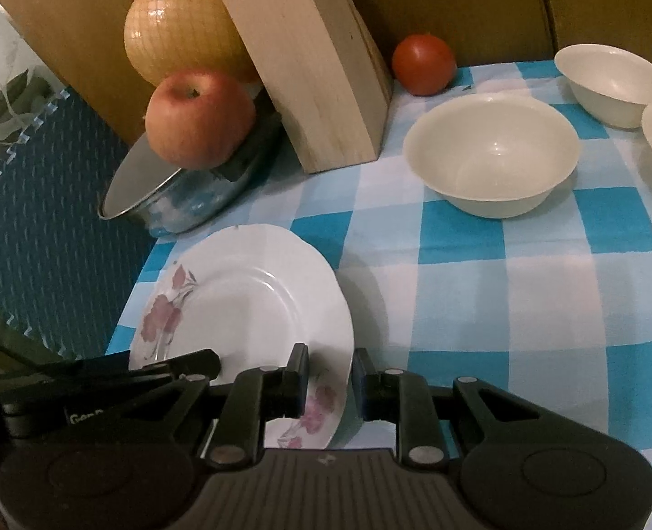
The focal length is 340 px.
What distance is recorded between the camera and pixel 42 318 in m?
0.483

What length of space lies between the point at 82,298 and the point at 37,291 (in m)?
0.111

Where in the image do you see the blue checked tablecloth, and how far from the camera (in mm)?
[505, 301], 167 mm

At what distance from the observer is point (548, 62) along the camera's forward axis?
26.6 cm

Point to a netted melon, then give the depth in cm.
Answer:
[173,28], 21.9 cm

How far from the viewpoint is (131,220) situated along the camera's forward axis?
304 millimetres

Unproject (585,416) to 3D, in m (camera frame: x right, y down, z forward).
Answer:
(0.124, 0.071, 0.114)

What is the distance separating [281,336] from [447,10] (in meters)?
0.361

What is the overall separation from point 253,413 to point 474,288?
150 mm

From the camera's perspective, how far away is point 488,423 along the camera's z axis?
0.203ft

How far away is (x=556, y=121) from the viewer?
16.7cm

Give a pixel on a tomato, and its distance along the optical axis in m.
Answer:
(423, 65), 0.279 m

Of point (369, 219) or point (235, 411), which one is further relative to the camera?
point (369, 219)

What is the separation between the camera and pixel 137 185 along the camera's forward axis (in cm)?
37.8

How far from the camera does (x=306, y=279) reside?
17.4 centimetres

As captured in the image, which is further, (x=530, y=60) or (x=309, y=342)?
(x=530, y=60)

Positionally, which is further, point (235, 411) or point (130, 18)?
point (130, 18)

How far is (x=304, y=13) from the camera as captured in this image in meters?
0.201

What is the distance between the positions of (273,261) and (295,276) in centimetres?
1.8

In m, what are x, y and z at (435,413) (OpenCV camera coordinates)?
(0.026, 0.034, 0.071)
